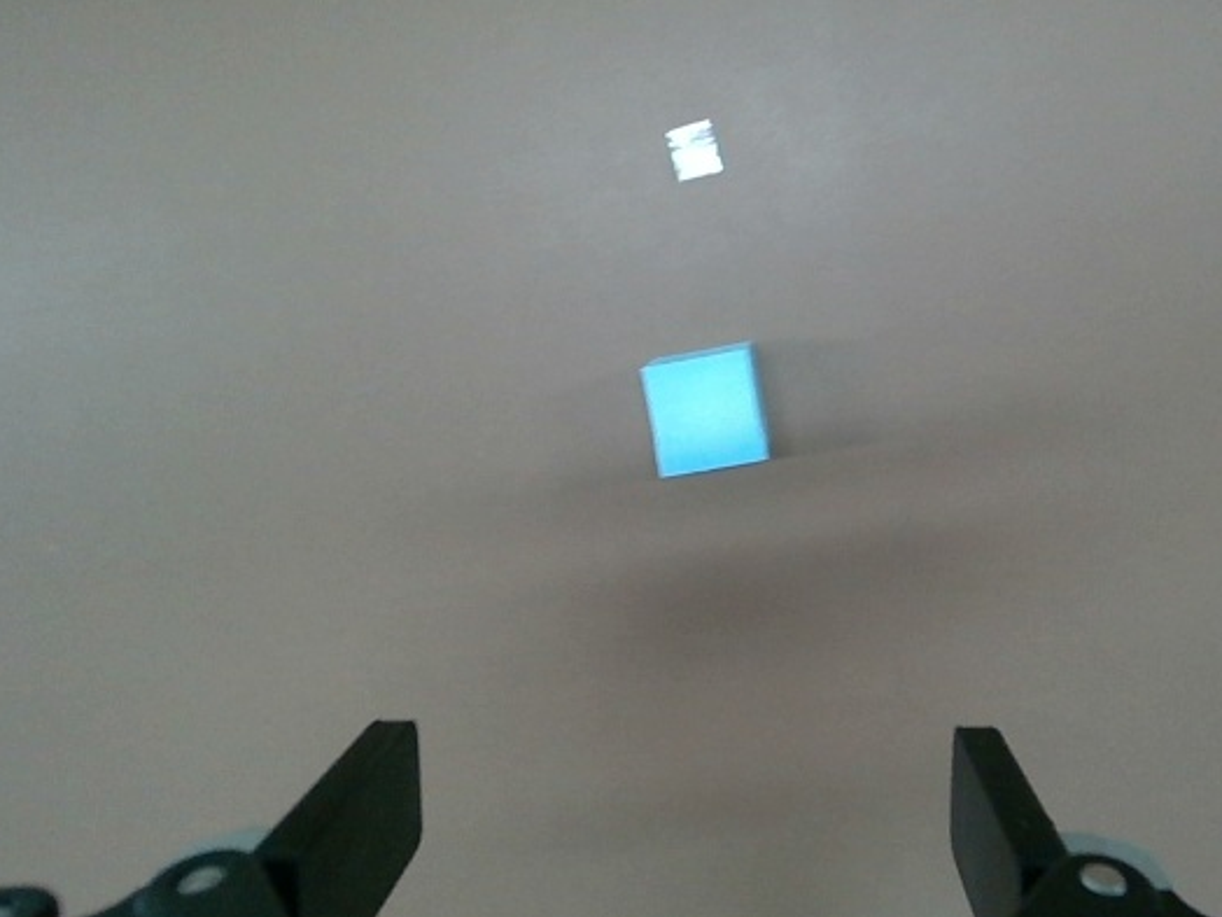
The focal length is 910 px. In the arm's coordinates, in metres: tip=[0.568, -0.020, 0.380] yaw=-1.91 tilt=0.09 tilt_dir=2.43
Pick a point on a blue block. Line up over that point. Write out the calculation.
Blue block: at (705, 409)
Spot straight below the gripper: (748, 410)
Gap right in the picture ≈ -0.023 m
Gap up in the picture ≈ 0.000 m
Picture right, in the arm's axes = (cos(yaw), sin(yaw)) = (cos(-1.91), sin(-1.91)) = (-0.333, -0.943)
Picture up, in the arm's axes = (-sin(yaw), cos(yaw)) = (0.943, -0.333)
Move = gap right × picture right + gap up × picture up = -0.023 × (-0.333, -0.943) + 0.000 × (0.943, -0.333) = (0.008, 0.022) m
Target = tip + move = (0.568, -0.020) + (0.008, 0.022) = (0.576, 0.002) m
Distance to move = √(0.008² + 0.022²) = 0.023 m
Lined up to begin with (within 0.02 m)? 0.023 ≥ 0.02, so no
